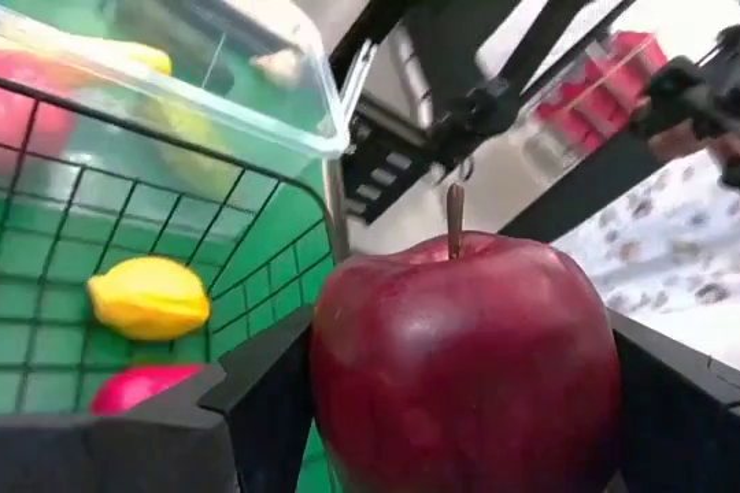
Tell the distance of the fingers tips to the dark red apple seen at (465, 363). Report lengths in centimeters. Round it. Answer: 4 centimeters
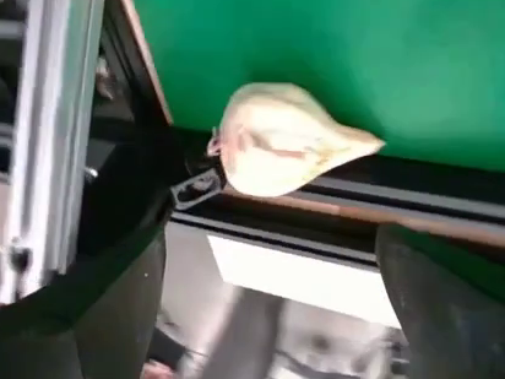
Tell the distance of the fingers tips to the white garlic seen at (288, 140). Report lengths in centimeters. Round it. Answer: 5 centimeters
